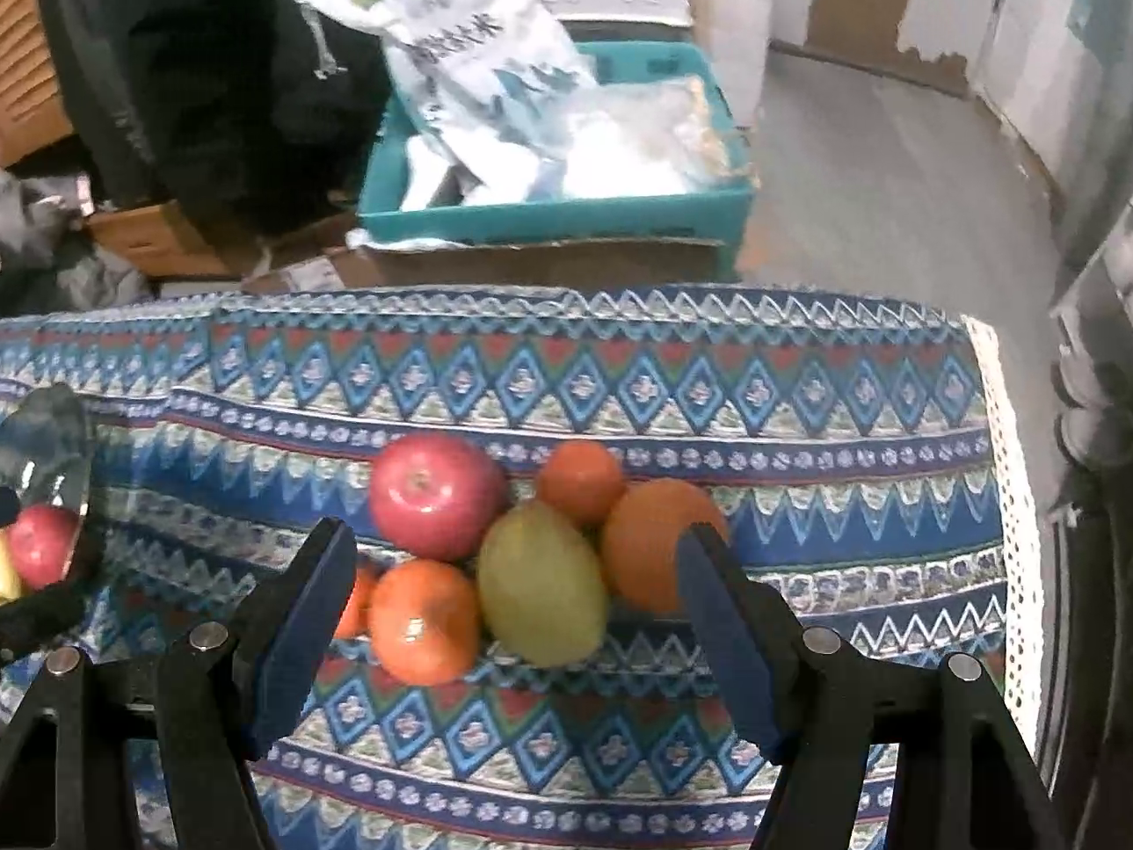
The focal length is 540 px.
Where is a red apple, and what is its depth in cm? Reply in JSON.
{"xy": [436, 491], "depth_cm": 25.8}
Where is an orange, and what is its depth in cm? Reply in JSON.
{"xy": [646, 523], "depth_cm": 24.0}
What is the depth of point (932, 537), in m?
0.241
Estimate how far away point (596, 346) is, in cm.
32.5
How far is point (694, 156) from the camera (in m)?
0.415
